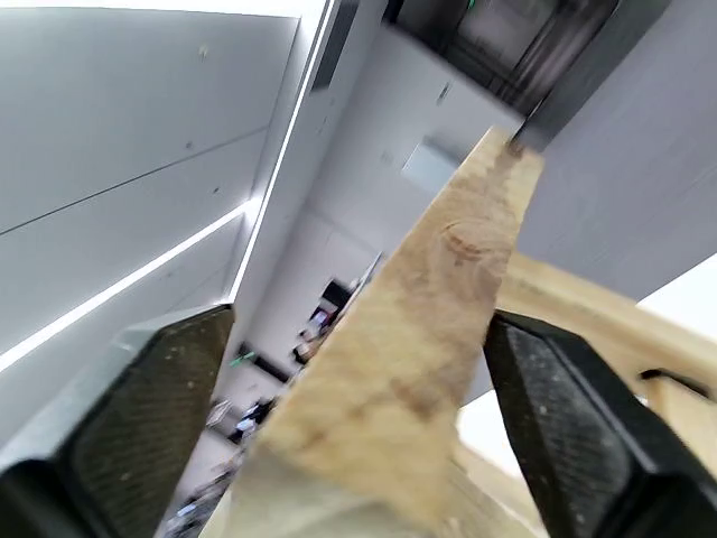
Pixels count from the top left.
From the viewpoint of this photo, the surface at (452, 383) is 8cm away.
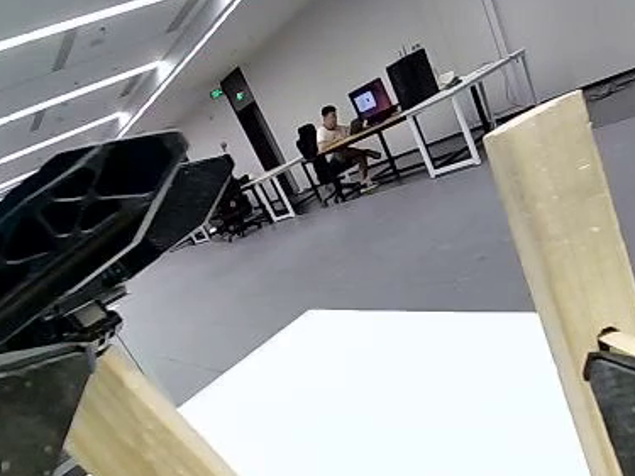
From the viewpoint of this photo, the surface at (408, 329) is 62cm away.
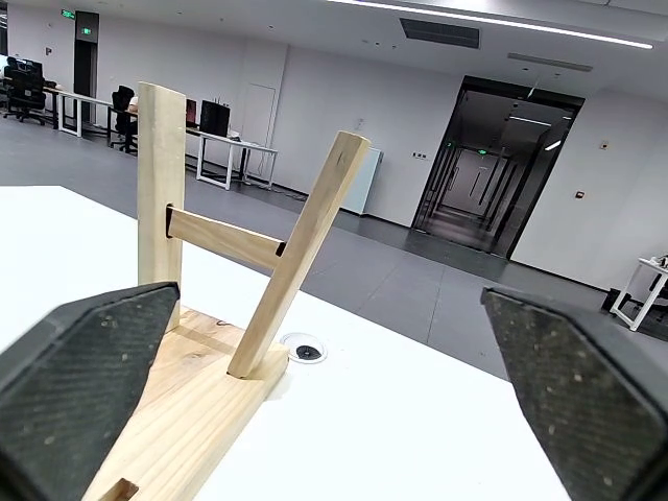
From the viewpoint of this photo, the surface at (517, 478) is 27cm away.
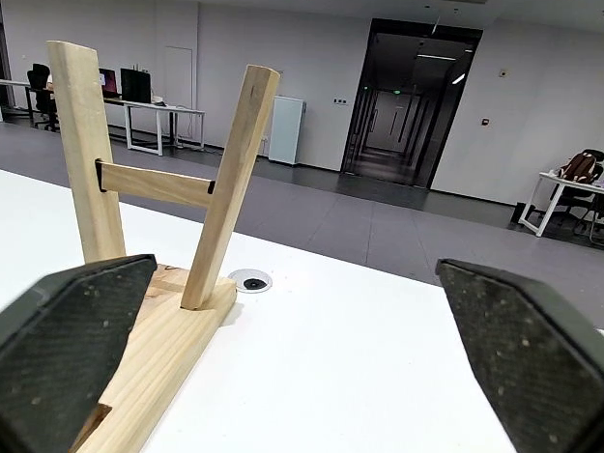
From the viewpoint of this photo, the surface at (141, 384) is 19cm away.
